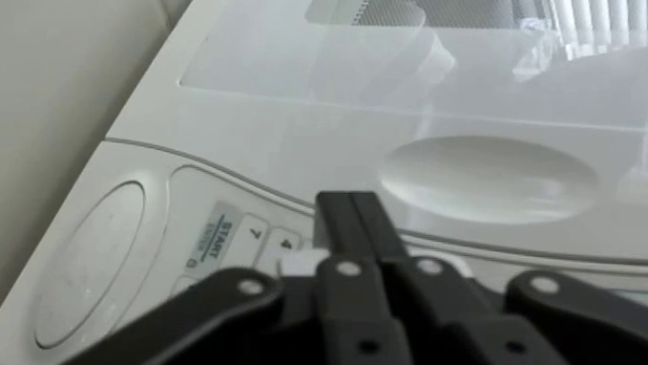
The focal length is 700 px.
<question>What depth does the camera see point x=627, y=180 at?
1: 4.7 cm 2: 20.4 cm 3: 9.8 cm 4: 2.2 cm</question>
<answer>2</answer>
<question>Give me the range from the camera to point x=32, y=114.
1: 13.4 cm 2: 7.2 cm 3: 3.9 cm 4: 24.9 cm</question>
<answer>4</answer>
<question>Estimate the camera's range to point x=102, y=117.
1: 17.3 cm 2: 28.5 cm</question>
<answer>2</answer>
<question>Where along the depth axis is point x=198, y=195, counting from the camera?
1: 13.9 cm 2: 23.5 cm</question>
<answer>2</answer>
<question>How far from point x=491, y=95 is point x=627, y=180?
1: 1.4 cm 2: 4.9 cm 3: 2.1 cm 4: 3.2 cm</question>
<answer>2</answer>
